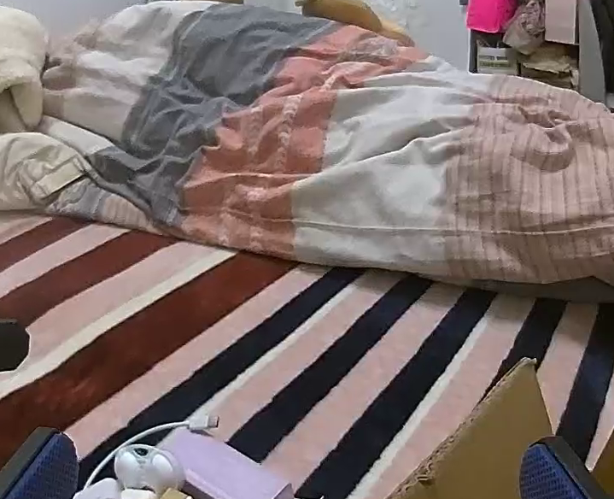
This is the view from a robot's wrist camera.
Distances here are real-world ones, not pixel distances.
[request] Now find how far point (40,315) is from point (346,383).
[reply] Best guess: 30.7 centimetres.
[request] With point (40,315) as zero, what's the depth of point (195,182)?
[reply] Around 14.0 centimetres deeper.
[request] When you look at this picture and think about how far things are from the camera, which would you say is nearer, point (1,161) or point (307,359)?
[reply] Point (307,359) is closest.
[request] Say which is more distant from the camera: point (585,145) or point (178,83).
[reply] My answer is point (178,83).
[request] Point (346,383) is how far from the camera?
[reply] Its depth is about 40.6 centimetres.
